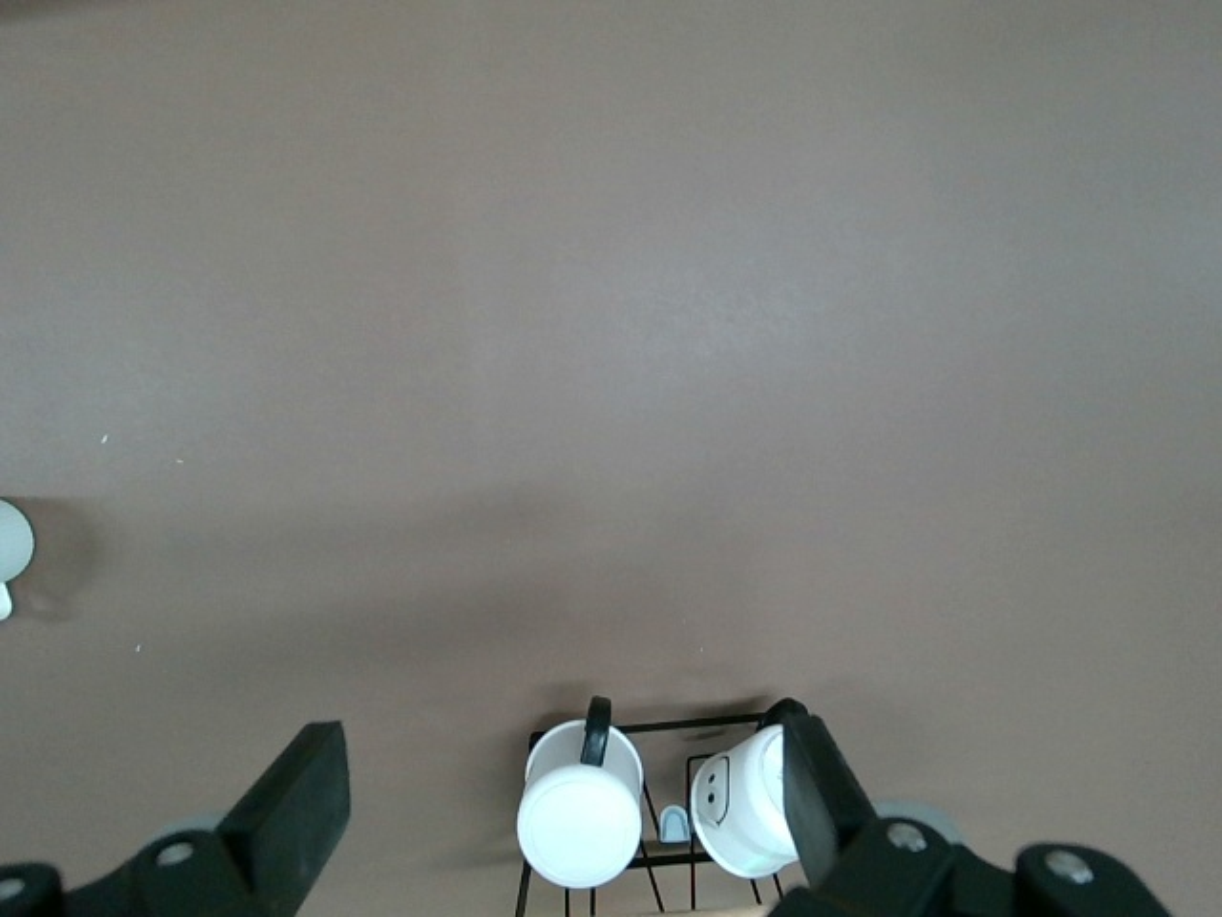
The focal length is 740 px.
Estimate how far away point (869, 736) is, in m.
0.67
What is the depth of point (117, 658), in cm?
65.0
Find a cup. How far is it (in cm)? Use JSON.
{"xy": [579, 812], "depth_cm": 52.0}
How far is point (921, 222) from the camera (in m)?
0.62
